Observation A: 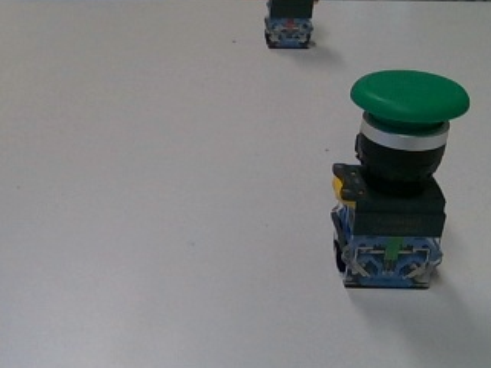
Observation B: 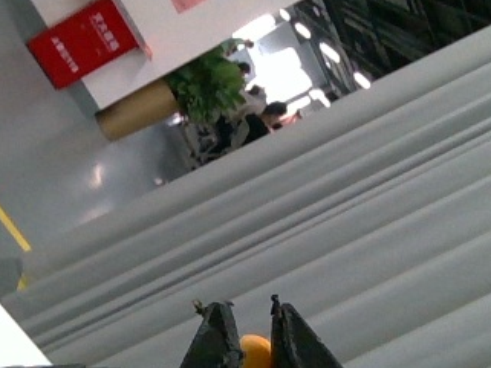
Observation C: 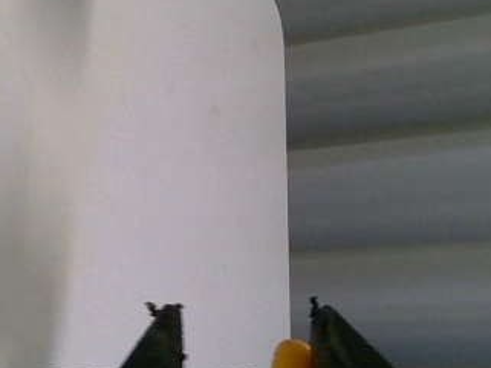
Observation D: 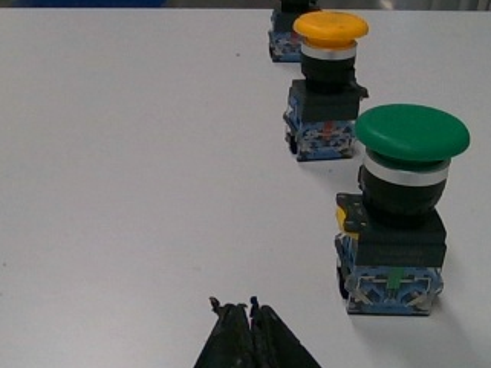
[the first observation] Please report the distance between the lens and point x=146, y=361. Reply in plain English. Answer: Looking through the camera, point x=146, y=361 is about 208 millimetres away.
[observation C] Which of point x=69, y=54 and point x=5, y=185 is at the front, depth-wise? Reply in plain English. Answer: Of point x=69, y=54 and point x=5, y=185, the lower depth value goes to point x=5, y=185.
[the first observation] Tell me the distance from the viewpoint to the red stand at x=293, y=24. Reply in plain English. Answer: As far as I can tell, the red stand at x=293, y=24 is 476 millimetres from the camera.
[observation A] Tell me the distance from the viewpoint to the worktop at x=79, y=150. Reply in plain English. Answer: The worktop at x=79, y=150 sits 334 millimetres from the camera.
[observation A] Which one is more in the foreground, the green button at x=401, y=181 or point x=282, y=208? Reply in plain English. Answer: Comparing the green button at x=401, y=181 and point x=282, y=208, the smaller distance from the camera belongs to the green button at x=401, y=181.
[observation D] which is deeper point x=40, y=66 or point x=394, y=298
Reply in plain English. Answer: Measured from the camera, the farther of point x=40, y=66 and point x=394, y=298 is point x=40, y=66.
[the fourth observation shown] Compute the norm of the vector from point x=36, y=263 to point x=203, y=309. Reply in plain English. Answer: The distance from point x=36, y=263 to point x=203, y=309 is 81 millimetres.
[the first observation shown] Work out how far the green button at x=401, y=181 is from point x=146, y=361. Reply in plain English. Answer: The 3D distance between the green button at x=401, y=181 and point x=146, y=361 comes to 109 millimetres.
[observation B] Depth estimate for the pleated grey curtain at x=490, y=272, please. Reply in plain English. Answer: In camera coordinates, the pleated grey curtain at x=490, y=272 has a depth of 1166 millimetres.
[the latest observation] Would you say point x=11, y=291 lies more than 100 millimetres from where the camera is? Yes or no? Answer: Yes.
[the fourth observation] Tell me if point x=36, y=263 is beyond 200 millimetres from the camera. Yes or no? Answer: Yes.
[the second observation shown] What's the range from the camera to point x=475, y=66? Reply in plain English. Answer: The distance from the camera to point x=475, y=66 is 1837 millimetres.
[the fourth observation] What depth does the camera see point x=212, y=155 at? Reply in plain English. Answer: The camera sees point x=212, y=155 at a depth of 363 millimetres.
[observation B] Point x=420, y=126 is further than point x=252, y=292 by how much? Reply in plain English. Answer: Along the optical axis, point x=420, y=126 lies beyond point x=252, y=292 by 349 millimetres.
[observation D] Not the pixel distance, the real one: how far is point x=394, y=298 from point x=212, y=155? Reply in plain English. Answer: Straight-line distance, point x=394, y=298 to point x=212, y=155: 154 millimetres.
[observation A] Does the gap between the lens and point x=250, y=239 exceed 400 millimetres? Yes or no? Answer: No.
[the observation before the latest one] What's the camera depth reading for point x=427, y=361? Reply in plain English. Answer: The distance between the lens and point x=427, y=361 is 699 millimetres.
